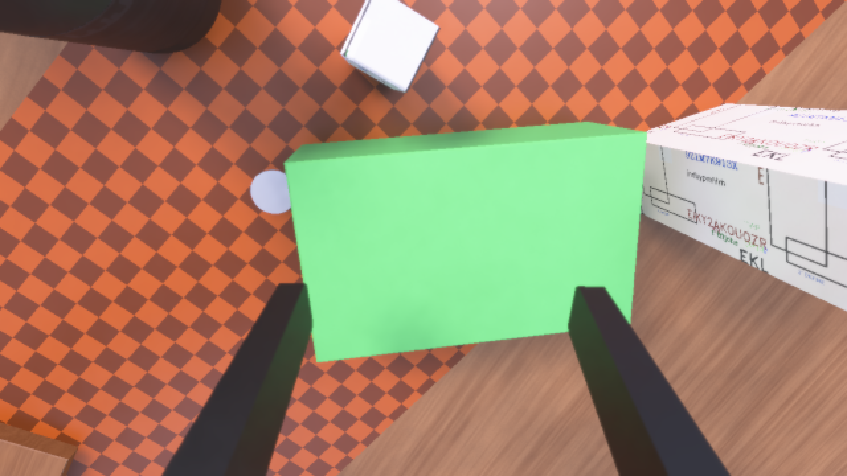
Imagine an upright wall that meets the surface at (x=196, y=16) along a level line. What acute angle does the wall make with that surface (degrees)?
About 0 deg.
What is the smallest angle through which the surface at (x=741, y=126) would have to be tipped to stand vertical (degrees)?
About 0 deg.
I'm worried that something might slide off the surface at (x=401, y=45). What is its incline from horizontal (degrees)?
About 0 deg.
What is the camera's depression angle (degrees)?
About 70 deg.
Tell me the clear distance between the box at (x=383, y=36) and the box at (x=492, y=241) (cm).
About 2 cm.
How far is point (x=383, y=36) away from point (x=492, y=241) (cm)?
About 8 cm.
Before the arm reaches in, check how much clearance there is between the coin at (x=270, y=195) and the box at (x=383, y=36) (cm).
About 6 cm.
